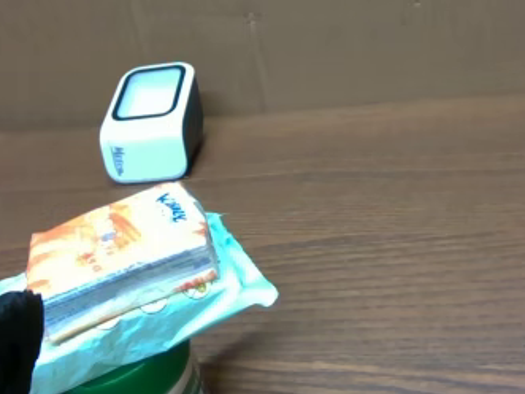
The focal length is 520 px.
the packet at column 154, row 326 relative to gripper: 5.6 cm left, 8.9 cm down, 8.6 cm forward
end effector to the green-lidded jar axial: 8.2 cm
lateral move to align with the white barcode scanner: 13.9 cm left
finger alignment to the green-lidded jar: 6.0 cm left, 12.1 cm down
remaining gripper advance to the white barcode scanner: 38.9 cm
